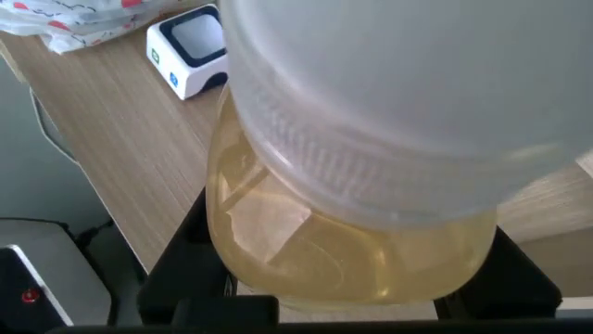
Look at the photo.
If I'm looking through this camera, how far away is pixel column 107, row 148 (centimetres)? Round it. roughly 36 centimetres
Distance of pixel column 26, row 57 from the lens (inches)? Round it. roughly 15 inches
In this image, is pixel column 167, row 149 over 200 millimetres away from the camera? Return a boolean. true
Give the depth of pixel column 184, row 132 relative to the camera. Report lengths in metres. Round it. roughly 0.41 metres
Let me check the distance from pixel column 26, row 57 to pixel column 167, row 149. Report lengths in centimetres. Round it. roughly 20 centimetres
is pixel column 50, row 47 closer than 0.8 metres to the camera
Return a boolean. true
